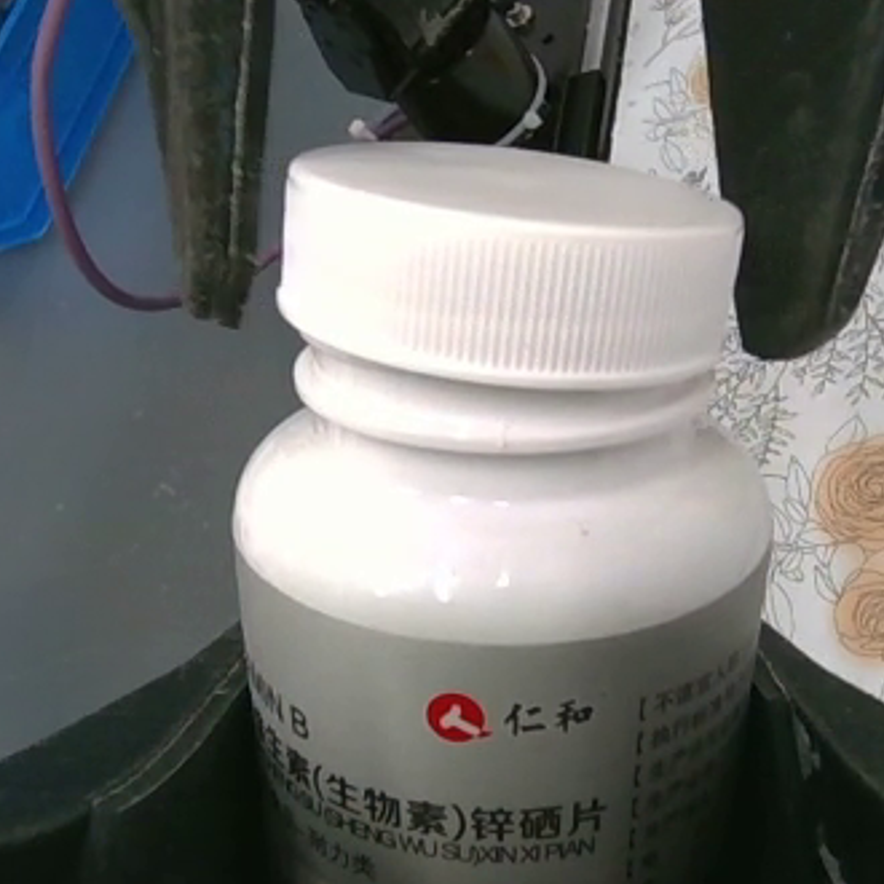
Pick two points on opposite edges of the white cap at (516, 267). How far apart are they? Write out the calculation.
Real size: about 3.6 cm
Edge pixels: (284, 246), (730, 287)
Size in pixels = sqrt((730 - 284)^2 + (287 - 246)^2) = 448 px
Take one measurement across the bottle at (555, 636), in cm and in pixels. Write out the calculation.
Real size: about 4.5 cm
Edge pixels: (243, 600), (751, 660)
Size in pixels = sqrt((751 - 243)^2 + (660 - 600)^2) = 512 px
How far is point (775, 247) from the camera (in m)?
0.110
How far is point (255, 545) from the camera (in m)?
0.089
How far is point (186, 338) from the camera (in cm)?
56.6
